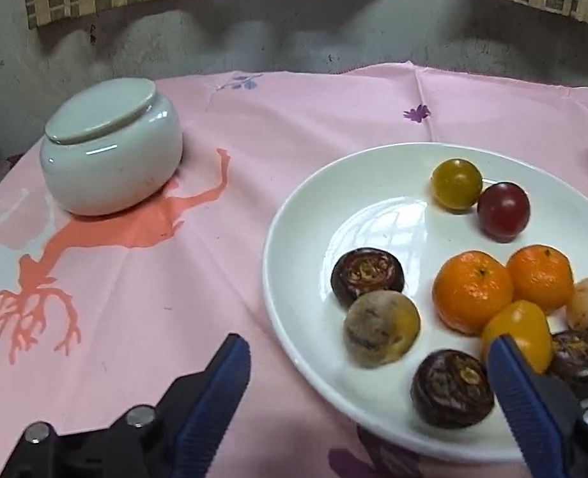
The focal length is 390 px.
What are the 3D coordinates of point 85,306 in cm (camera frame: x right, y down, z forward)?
(-14.6, 4.6, 24.1)

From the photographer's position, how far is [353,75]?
1.613 feet

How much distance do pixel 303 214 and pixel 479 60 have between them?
0.851m

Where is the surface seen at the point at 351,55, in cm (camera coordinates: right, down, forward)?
(12.6, -44.5, 87.2)

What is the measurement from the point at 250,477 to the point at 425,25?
949 millimetres

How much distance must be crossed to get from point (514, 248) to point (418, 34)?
0.766 metres

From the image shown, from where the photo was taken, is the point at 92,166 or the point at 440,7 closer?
the point at 92,166

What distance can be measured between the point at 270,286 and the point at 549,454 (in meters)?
0.162

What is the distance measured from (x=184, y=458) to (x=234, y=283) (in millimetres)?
175

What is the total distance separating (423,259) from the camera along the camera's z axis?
0.821 ft

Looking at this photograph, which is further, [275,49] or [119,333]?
[275,49]

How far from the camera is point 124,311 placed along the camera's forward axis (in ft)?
0.780

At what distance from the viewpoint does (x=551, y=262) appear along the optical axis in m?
0.191

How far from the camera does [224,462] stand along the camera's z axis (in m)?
0.169

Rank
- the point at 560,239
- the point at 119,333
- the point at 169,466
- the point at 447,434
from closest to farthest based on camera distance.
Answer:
the point at 169,466 < the point at 447,434 < the point at 119,333 < the point at 560,239

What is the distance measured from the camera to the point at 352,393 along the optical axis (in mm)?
171

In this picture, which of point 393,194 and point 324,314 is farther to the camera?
point 393,194

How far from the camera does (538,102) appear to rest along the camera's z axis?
413 millimetres

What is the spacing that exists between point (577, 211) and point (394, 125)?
19.9 cm

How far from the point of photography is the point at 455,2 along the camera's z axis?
0.748 meters

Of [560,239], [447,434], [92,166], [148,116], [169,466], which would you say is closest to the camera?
[169,466]

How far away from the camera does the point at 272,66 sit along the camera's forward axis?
90.6 centimetres

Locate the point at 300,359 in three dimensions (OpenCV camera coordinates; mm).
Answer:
(2, 54, 172)
